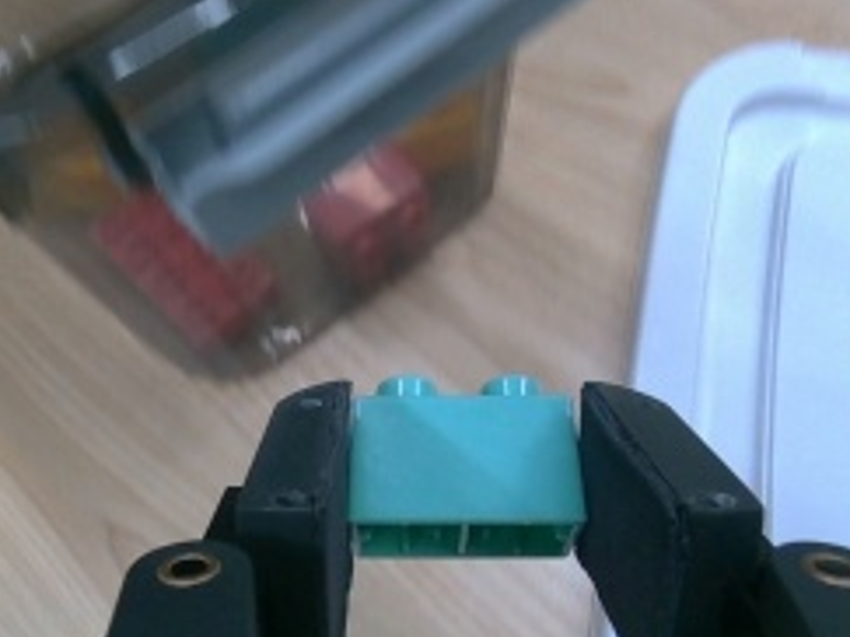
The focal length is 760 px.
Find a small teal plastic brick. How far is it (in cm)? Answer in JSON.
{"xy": [463, 460], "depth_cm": 9.5}
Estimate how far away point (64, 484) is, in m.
0.227
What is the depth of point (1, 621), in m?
0.212
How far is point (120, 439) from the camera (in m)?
0.231
